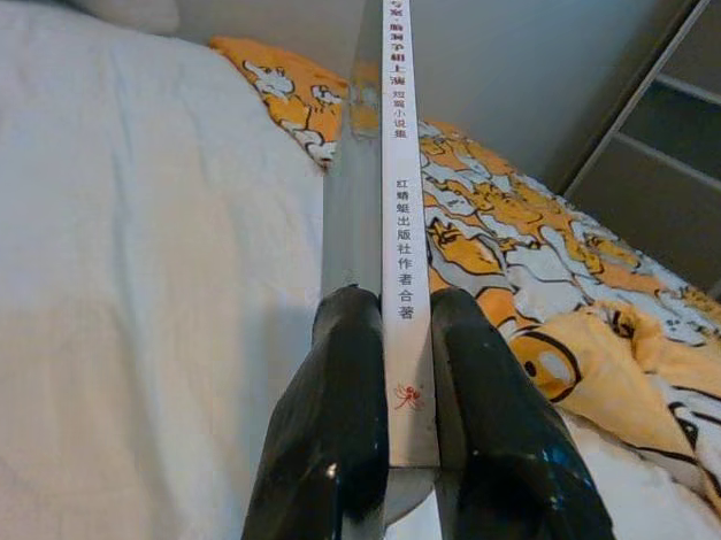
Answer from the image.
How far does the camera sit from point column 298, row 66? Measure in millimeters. 1008 mm
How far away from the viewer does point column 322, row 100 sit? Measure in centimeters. 90.8 cm
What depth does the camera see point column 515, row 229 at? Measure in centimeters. 77.4 cm
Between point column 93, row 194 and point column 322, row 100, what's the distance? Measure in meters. 0.591 m
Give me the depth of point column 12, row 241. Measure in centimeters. 32.3 cm
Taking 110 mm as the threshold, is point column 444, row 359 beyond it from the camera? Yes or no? no
